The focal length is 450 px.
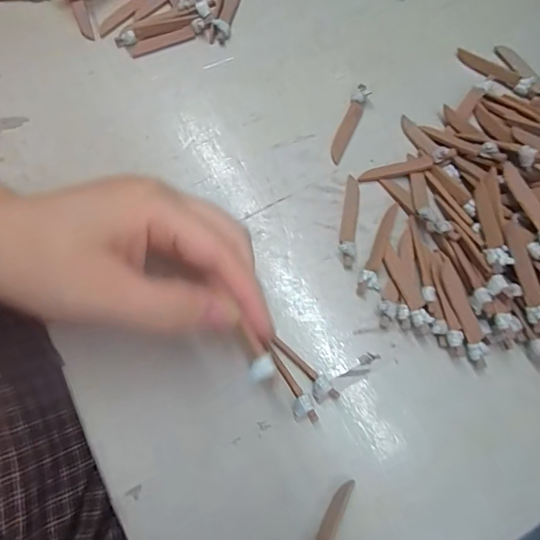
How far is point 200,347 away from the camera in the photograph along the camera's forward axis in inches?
9.75

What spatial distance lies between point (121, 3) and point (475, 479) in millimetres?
379

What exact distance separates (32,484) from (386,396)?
0.789 feet

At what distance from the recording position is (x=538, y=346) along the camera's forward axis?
0.740 ft

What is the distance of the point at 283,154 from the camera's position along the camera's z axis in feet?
0.927

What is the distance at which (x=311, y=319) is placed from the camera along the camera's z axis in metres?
0.251

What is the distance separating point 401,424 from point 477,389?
0.046m

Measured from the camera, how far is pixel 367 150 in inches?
10.94

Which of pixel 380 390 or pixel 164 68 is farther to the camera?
pixel 164 68

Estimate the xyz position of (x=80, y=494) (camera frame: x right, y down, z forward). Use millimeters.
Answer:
(-133, 158, 335)

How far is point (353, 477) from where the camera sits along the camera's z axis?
8.82 inches

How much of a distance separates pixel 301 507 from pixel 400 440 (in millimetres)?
59

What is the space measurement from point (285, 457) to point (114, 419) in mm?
91

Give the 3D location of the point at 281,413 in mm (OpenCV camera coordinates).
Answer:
(7, 75, 238)

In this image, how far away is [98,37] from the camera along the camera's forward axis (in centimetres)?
31.8

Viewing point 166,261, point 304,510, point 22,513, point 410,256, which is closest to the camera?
point 166,261

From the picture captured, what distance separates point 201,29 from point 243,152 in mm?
102

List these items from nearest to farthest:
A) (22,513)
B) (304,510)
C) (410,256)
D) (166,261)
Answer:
(166,261), (304,510), (410,256), (22,513)

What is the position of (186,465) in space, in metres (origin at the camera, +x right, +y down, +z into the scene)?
(-0.042, 0.099, 0.235)

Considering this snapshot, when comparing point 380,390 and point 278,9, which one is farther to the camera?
point 278,9

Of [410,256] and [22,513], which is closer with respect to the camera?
[410,256]

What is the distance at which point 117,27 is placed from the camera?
0.318 m

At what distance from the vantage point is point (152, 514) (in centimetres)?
22.7
